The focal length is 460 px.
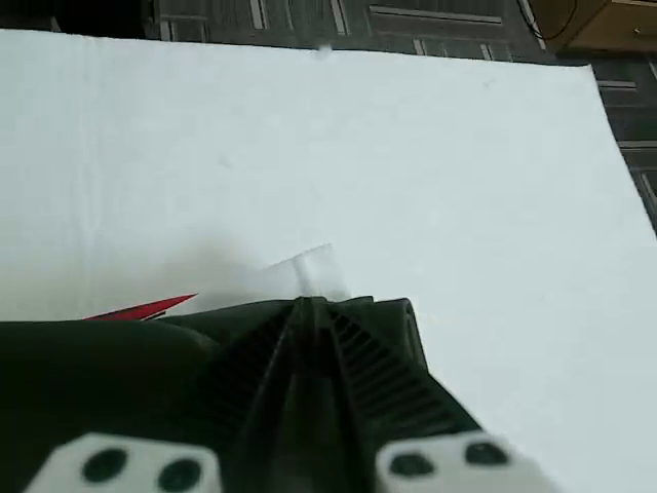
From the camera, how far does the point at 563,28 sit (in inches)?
53.88

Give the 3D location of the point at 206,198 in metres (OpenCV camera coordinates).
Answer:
(-0.072, -0.027, 0.255)

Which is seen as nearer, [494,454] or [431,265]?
[494,454]

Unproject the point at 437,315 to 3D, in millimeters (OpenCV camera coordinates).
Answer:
(57, 39, 264)

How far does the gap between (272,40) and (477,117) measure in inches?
39.78

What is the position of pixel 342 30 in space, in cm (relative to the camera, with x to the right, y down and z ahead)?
(1.1, -58.8, 126.1)

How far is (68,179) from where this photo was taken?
9.45 inches

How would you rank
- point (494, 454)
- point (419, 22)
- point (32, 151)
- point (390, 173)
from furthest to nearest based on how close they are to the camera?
point (419, 22) → point (390, 173) → point (32, 151) → point (494, 454)

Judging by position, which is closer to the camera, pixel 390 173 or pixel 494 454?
pixel 494 454

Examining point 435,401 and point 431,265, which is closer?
point 435,401

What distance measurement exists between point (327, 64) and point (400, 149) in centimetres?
7.5

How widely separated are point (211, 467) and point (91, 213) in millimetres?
203

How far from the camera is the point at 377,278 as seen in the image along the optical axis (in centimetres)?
26.3

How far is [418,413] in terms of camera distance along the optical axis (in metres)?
0.09

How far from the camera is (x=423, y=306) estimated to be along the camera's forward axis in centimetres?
26.4

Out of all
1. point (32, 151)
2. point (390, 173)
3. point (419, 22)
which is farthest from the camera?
point (419, 22)

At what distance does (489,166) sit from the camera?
309mm

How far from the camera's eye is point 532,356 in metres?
0.27

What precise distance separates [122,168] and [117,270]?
5.7cm

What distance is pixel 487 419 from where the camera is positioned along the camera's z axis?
251 millimetres

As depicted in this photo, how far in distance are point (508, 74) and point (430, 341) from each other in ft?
0.69

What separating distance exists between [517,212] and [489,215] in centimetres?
2.1

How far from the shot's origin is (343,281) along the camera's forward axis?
0.26 m
